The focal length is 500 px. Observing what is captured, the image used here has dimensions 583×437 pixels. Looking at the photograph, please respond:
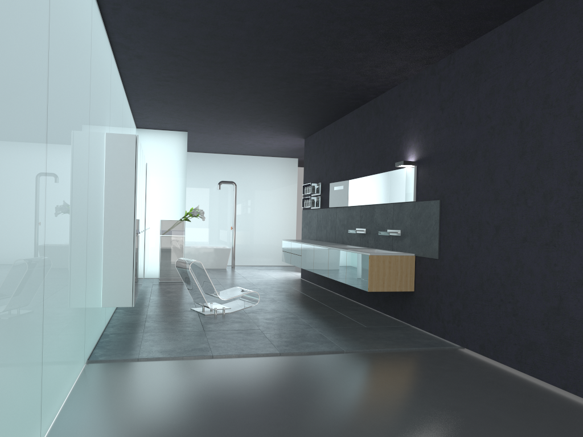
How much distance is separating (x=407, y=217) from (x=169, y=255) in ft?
21.3

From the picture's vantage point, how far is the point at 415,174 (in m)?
7.53

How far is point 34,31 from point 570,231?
456 cm

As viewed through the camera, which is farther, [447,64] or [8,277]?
[447,64]

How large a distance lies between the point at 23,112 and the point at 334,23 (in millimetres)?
4000

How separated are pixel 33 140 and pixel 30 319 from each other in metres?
1.05

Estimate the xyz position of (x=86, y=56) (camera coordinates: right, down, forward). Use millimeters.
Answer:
(-1948, -1652, 4804)

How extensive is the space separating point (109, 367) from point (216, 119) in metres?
7.35

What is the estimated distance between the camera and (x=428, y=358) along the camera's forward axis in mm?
5800

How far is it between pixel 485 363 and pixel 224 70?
545 centimetres

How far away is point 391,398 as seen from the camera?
174 inches

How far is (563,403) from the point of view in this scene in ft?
14.5

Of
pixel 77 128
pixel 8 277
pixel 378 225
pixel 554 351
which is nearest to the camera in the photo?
pixel 8 277

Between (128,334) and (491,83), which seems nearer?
(491,83)

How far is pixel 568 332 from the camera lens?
15.2 feet

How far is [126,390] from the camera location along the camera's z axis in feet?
14.5

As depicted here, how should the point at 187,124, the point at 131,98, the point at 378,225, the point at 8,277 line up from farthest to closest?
1. the point at 187,124
2. the point at 131,98
3. the point at 378,225
4. the point at 8,277

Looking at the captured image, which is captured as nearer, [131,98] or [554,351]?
[554,351]

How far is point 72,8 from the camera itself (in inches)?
158

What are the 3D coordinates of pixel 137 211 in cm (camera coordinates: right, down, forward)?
(-205, -23, 673)

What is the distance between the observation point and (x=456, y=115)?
652cm

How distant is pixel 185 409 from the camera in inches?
158

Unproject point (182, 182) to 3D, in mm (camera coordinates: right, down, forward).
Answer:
(-2796, -1209, 12943)
